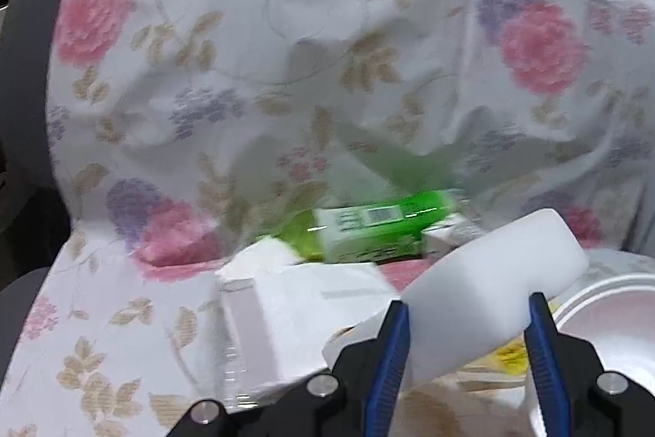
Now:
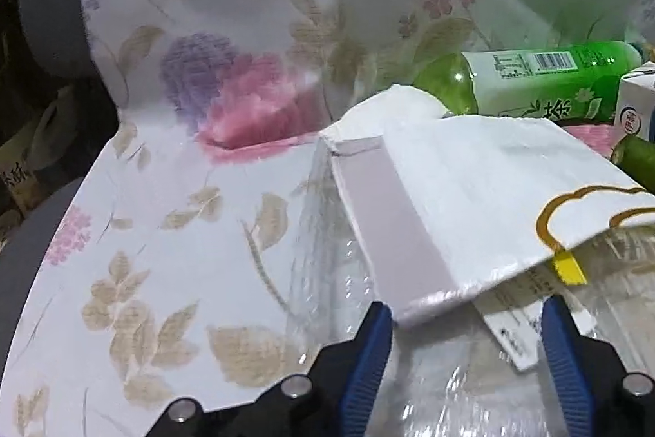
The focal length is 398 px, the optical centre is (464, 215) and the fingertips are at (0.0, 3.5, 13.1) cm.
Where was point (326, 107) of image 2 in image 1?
[223, 244]
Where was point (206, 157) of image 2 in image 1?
[140, 272]
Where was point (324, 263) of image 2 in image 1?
[217, 359]
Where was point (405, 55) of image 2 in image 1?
[278, 208]
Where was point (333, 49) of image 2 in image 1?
[227, 204]
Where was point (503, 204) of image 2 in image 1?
[319, 331]
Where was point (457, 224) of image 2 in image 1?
[291, 342]
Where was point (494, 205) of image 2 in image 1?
[314, 331]
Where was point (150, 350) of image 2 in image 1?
[111, 405]
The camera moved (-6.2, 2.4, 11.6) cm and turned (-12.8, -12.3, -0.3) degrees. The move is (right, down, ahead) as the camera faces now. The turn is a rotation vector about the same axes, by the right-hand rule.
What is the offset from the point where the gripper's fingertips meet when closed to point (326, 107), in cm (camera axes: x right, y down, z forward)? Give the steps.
Same point in image 1: (223, 244)
Lens distortion: too large to triangulate
Depth: about 28.0 cm
Right of the camera: about -10.5 cm
Down from the camera: about -8.1 cm
From the fingertips = (right, down, depth) - fingertips = (-10.5, -8.1, 28.0) - (0.0, 3.5, 13.1) = (-10.5, -11.6, 14.9) cm
Between the fingers? no
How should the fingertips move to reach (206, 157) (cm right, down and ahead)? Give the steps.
Same point in image 1: (140, 272)
Lens distortion: too large to triangulate
Depth: about 25.4 cm
Right of the camera: about -19.6 cm
Down from the camera: about -4.4 cm
From the fingertips = (right, down, depth) - fingertips = (-19.6, -4.4, 25.4) - (0.0, 3.5, 13.1) = (-19.6, -7.9, 12.3) cm
Between the fingers? no
